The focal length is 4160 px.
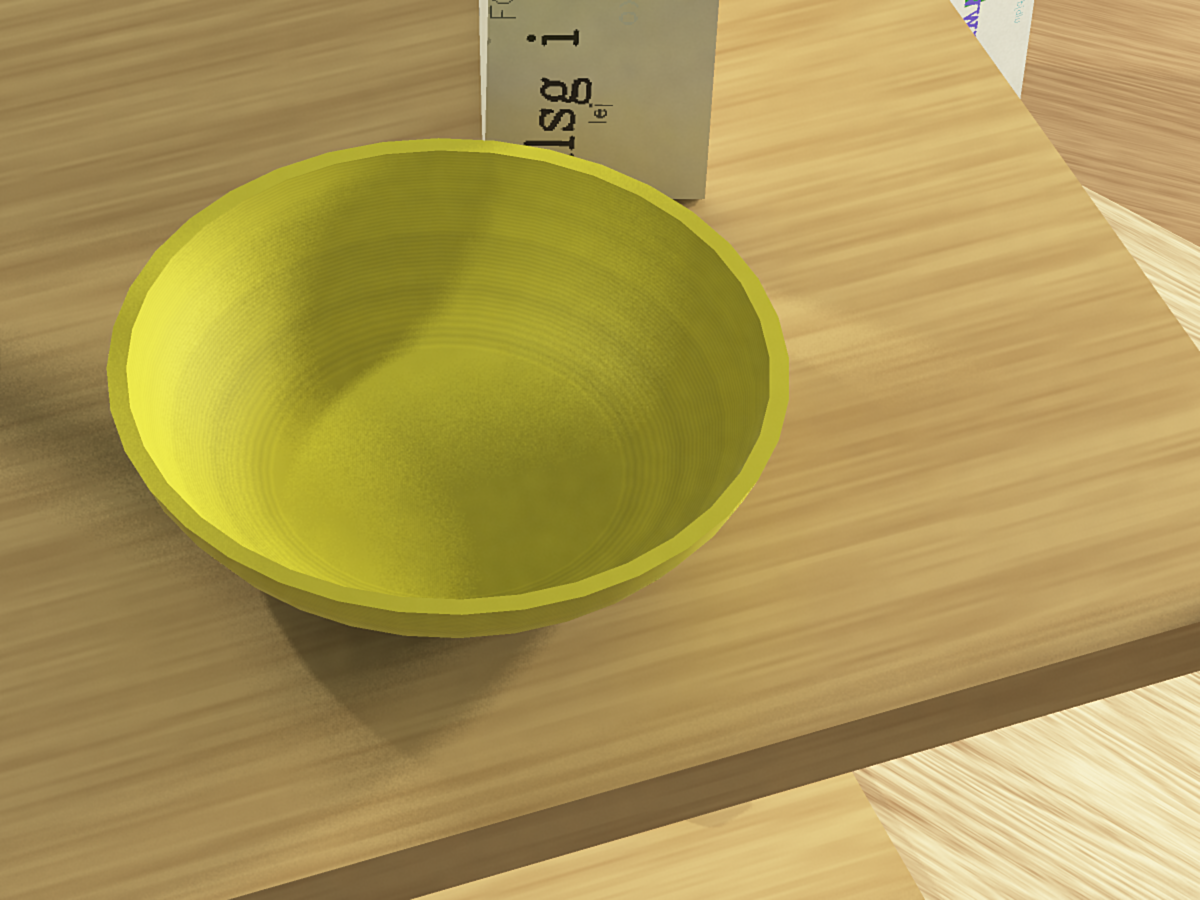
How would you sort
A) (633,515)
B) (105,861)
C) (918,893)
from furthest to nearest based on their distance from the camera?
(918,893) → (633,515) → (105,861)

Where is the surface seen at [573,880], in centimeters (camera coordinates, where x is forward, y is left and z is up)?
(87.7, 0.6, -9.1)

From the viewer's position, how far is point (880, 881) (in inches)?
34.62

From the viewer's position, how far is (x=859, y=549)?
2.133 feet

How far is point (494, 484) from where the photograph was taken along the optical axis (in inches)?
25.65

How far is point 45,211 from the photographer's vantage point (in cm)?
69.8

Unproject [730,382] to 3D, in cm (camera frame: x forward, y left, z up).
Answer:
(65.0, -2.0, 1.1)

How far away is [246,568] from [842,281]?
0.441 feet

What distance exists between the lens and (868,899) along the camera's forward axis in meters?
0.876

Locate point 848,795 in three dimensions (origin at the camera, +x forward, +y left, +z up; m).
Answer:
(0.896, -0.054, -0.074)

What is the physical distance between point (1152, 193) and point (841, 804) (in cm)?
23.4

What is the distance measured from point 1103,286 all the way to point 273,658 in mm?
160

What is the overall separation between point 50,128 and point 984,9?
0.351 meters

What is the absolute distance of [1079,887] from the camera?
35.26 inches

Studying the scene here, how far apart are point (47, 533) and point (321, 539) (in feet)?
0.141

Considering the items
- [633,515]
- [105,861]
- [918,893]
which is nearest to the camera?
[105,861]

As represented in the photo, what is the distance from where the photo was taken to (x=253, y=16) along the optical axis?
0.736 metres

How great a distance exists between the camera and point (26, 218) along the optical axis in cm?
69.7

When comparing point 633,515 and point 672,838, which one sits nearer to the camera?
point 633,515

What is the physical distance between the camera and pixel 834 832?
2.914ft

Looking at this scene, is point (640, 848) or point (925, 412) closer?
point (925, 412)

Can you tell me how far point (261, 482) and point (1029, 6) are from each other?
0.414 m
